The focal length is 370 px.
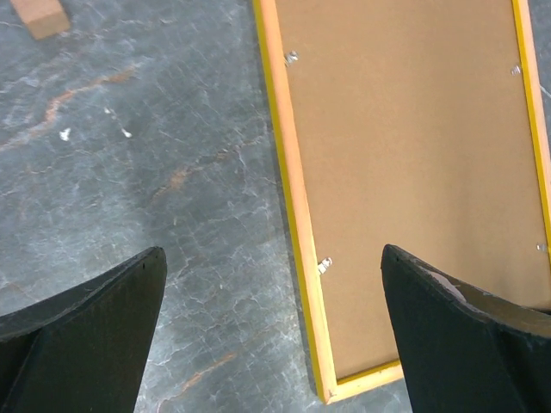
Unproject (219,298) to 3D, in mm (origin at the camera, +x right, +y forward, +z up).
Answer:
(-51, 338, -84)

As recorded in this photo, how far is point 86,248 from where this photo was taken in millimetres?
306

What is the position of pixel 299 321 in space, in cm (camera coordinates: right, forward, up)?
(2.3, 36.1, -11.2)

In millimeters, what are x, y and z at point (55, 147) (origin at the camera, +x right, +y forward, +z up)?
(-179, 301, 48)

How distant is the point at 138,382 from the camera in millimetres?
119

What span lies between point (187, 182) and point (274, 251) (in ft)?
0.338

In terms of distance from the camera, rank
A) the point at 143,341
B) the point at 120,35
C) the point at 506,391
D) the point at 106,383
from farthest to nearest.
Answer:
1. the point at 120,35
2. the point at 143,341
3. the point at 106,383
4. the point at 506,391

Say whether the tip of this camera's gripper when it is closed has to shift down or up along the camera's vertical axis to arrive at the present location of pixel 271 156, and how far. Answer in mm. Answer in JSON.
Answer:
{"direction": "up", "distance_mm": 67}

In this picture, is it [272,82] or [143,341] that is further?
[272,82]

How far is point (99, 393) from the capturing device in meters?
0.092

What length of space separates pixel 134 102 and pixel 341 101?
0.195 m

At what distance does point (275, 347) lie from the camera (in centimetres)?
35.3

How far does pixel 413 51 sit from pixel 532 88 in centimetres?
16.7

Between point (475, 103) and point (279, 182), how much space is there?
0.253 metres

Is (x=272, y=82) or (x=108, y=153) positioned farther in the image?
(x=272, y=82)

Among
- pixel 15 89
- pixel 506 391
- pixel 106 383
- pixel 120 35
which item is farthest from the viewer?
pixel 120 35

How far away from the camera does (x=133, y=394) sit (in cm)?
11.5

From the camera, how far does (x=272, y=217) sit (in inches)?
14.00

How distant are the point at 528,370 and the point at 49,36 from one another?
370 mm

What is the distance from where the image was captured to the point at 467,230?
16.30 inches

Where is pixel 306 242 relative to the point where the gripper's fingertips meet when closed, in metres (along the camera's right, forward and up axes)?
(0.031, 0.202, -0.015)

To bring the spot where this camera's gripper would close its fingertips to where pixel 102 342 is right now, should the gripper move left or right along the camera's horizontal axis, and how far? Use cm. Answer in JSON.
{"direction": "left", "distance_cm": 4.3}

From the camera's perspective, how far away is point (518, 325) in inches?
2.80

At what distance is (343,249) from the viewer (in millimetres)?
367

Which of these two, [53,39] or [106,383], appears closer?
[106,383]

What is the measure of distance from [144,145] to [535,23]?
500mm

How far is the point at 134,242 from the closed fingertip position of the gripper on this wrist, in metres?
0.207
